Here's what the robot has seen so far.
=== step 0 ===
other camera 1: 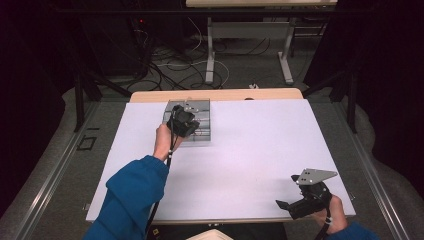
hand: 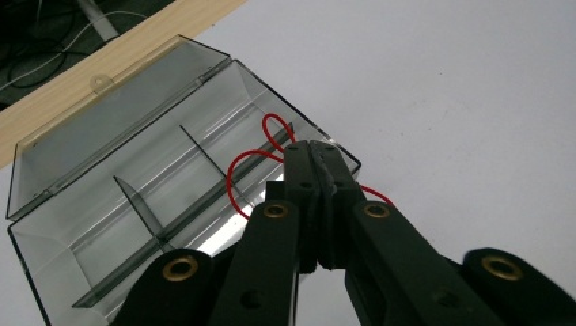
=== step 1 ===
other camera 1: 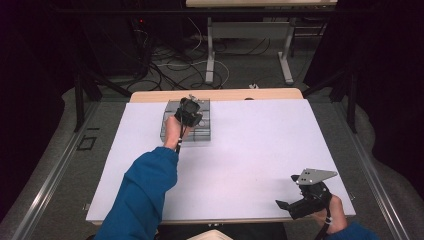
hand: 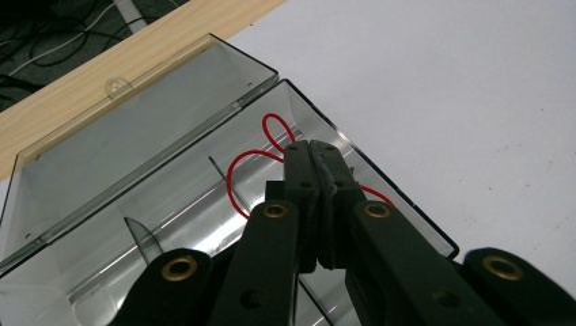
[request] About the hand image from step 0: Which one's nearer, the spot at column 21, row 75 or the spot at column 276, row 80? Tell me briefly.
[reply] The spot at column 276, row 80 is nearer the lens.
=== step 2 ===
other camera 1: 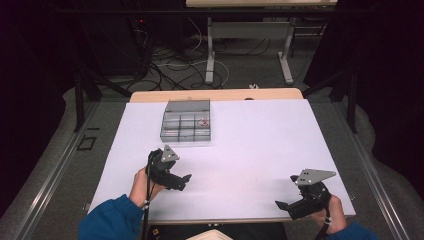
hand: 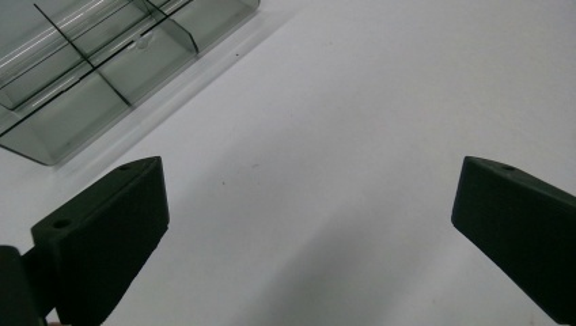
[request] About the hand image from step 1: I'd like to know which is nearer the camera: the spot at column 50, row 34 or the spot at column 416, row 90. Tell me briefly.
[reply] That's the spot at column 416, row 90.
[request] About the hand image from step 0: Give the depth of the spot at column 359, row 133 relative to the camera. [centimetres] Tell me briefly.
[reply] Somewhere near 22.9 cm.
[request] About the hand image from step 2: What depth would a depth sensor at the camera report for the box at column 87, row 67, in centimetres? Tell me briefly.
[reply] That's 21.4 cm.
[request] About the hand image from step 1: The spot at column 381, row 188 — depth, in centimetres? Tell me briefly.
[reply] Roughly 14.8 cm.
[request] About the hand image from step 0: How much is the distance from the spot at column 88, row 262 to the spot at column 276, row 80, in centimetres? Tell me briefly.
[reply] Roughly 20.0 cm.
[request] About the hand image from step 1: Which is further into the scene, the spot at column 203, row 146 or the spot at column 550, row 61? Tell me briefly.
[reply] That would be the spot at column 550, row 61.
